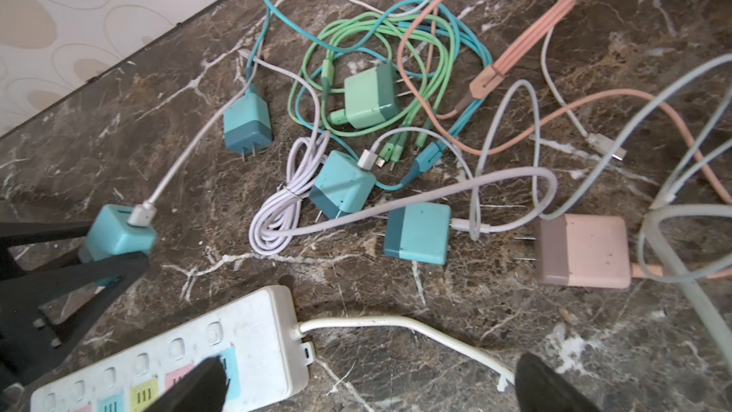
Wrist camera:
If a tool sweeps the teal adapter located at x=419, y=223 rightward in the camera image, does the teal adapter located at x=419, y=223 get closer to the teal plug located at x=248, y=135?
No.

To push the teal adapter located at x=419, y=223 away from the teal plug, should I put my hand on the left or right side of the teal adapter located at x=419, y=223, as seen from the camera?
Left.

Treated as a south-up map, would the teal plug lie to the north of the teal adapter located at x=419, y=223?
No.

